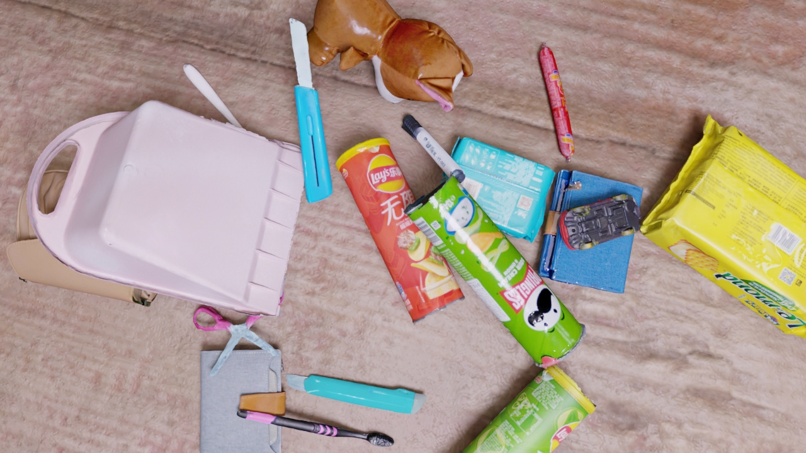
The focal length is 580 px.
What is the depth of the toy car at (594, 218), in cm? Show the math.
Edges: (561, 234), (640, 211)
Real span across the view ≈ 9.3 cm
Span in pixels = √((640 − 561)² + (234 − 211)²) = 82 px
Depth = focal length × real span ÷ span in pixels = 580 × 9.3 ÷ 82 = 65.8 cm
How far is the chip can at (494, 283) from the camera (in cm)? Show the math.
Edges: (428, 194), (568, 354)
Real span across the view ≈ 23.8 cm
Span in pixels = √((568 − 428)² + (354 − 194)²) = 213 px
Depth = focal length × real span ÷ span in pixels = 580 × 23.8 ÷ 213 = 64.8 cm
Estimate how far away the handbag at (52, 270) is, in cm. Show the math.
Edges: (47, 170), (145, 306)
Real span across the view ≈ 20.4 cm
Span in pixels = √((145 − 47)² + (306 − 170)²) = 168 px
Depth = focal length × real span ÷ span in pixels = 580 × 20.4 ÷ 168 = 70.4 cm
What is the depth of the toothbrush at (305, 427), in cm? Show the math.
Edges: (237, 411), (393, 442)
Real span across the view ≈ 18.8 cm
Span in pixels = √((393 − 237)² + (442 − 411)²) = 159 px
Depth = focal length × real span ÷ span in pixels = 580 × 18.8 ÷ 159 = 68.6 cm
